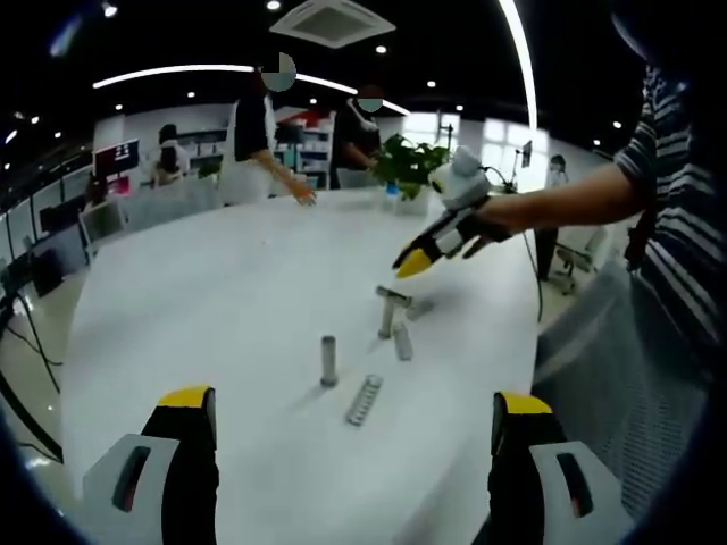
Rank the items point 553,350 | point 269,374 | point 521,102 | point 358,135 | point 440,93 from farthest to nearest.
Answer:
point 440,93, point 521,102, point 358,135, point 553,350, point 269,374

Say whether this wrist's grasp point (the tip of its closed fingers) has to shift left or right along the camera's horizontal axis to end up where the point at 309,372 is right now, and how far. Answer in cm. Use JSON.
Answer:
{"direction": "left", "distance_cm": 5.6}

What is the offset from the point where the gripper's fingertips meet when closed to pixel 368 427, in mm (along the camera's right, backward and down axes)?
(3, -64, 67)

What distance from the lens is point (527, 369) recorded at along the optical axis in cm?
23.3

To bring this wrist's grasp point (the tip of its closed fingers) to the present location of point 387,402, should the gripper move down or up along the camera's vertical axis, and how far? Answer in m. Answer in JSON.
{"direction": "down", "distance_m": 0.055}

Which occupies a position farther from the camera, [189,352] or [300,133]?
[300,133]

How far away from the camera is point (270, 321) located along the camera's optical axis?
29.6cm

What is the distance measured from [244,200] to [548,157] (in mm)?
4811

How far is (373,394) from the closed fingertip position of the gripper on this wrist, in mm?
107

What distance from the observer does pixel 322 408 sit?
193 mm

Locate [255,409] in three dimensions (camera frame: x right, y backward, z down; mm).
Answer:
(-96, -181, 117)

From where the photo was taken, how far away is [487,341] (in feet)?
0.927

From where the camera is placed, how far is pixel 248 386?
0.202 meters

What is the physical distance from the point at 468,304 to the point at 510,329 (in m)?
0.082

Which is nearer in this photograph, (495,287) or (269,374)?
(269,374)

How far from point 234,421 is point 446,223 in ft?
1.190

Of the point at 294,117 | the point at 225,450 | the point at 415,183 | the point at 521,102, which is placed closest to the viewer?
the point at 225,450

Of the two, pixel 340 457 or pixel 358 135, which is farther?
pixel 358 135

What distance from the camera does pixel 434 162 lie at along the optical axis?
82.0 cm

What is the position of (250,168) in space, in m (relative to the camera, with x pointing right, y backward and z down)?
(-0.521, -0.962, -0.526)

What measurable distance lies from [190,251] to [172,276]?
13.6 cm

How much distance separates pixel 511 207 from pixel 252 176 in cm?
108.6

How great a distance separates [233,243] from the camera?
0.542m

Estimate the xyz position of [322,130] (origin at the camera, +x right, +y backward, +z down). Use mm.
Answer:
(-886, -4647, -3403)

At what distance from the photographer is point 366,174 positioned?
1498 millimetres

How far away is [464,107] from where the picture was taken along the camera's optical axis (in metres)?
3.598

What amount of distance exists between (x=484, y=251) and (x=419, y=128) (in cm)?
504.3
